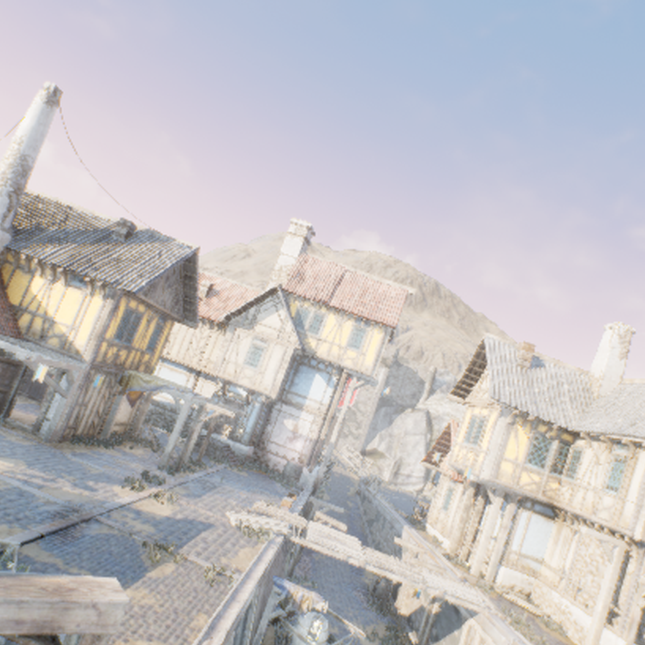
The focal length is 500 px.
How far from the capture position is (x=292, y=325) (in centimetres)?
2770

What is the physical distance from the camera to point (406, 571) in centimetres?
1663

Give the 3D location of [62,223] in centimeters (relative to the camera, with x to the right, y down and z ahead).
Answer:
(-1063, -400, 2062)

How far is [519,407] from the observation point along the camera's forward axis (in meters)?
19.8

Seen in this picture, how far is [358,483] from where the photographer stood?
41305 millimetres

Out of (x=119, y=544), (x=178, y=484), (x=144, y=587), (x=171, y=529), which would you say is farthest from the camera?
(x=178, y=484)

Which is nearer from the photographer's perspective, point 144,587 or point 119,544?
point 144,587

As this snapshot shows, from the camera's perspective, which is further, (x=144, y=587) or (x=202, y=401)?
(x=202, y=401)

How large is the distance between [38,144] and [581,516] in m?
24.3

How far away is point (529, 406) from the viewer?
20.1m

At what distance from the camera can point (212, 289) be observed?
105ft

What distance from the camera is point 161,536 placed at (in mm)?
12375

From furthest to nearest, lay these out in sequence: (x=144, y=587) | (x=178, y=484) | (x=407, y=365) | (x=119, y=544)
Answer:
(x=407, y=365), (x=178, y=484), (x=119, y=544), (x=144, y=587)

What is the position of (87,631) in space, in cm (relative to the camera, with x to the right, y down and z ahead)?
(-129, 170, 269)

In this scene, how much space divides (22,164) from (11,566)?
1524 cm

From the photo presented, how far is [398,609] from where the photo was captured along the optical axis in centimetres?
2245

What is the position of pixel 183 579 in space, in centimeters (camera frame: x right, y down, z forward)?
(-297, 551, 1051)

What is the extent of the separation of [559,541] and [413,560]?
5.77 meters

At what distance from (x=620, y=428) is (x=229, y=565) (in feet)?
46.1

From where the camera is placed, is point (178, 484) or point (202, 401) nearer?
point (178, 484)

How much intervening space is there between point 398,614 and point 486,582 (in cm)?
469

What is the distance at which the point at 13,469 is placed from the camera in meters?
13.3

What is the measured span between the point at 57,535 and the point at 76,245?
40.5 feet
